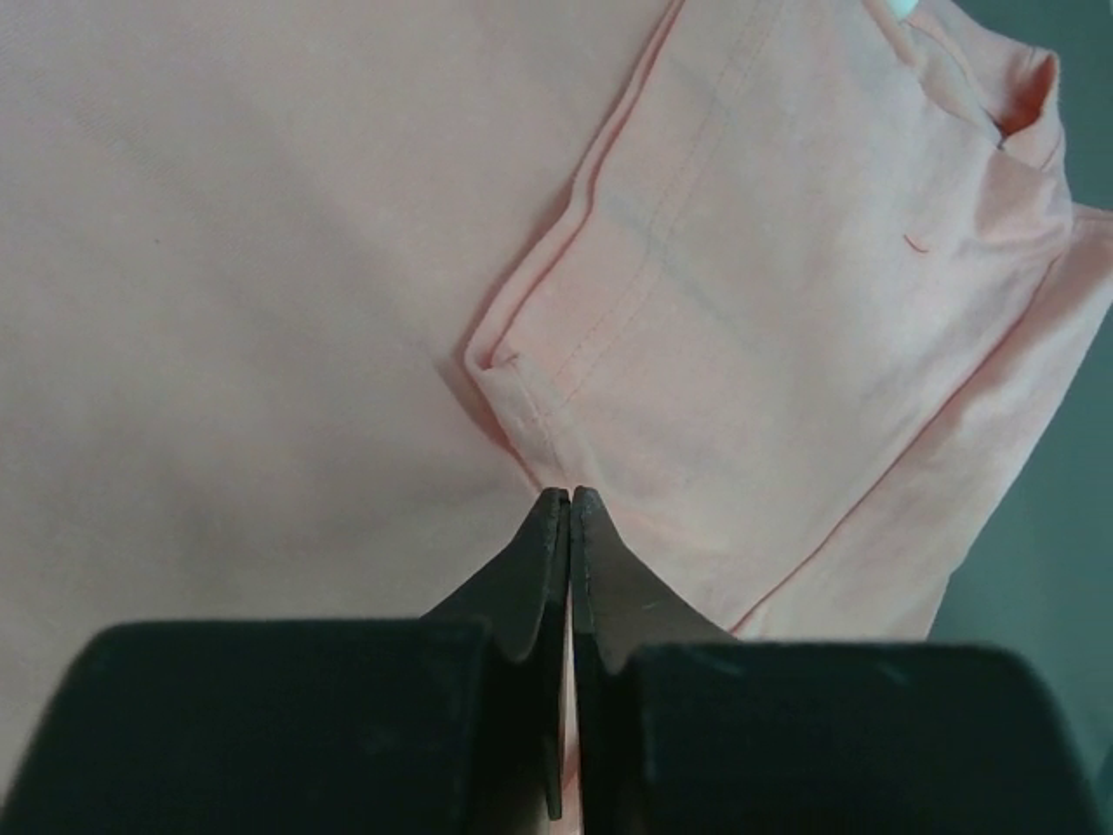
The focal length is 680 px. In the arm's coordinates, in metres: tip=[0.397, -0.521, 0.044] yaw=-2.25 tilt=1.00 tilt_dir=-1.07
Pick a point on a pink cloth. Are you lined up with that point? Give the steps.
Pink cloth: pixel (322, 313)
Where the gripper would land, going straight down: (538, 500)
Error right in the image: about -0.049 m
Error up in the image: about 0.040 m
Image right, in the arm's axes = (cos(yaw), sin(yaw)) = (cos(-2.25), sin(-2.25)) = (-0.628, -0.778)
Image up, in the arm's axes = (-sin(yaw), cos(yaw)) = (0.778, -0.628)
Move = error right * image right + error up * image up = -0.049 * (-0.628, -0.778) + 0.040 * (0.778, -0.628) = (0.062, 0.013) m
Target = tip + move = (0.397, -0.521) + (0.062, 0.013) = (0.459, -0.508) m
Length of the move = sqrt(0.062^2 + 0.013^2) = 0.063 m
Lined up (within 0.02 m)? 0.063 >= 0.02, so no
